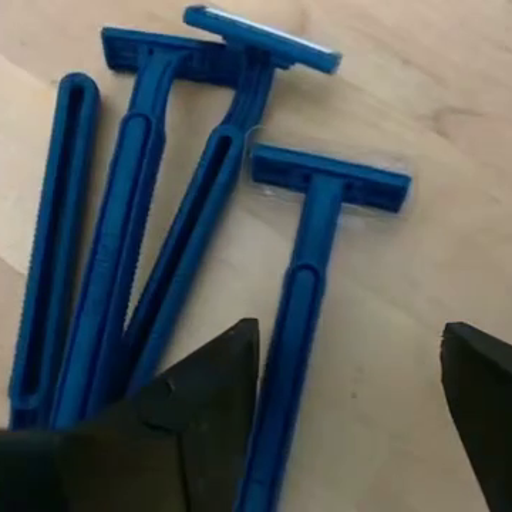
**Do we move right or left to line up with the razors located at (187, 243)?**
It's left for the razors located at (187, 243).

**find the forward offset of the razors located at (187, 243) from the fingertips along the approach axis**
17 millimeters or so.

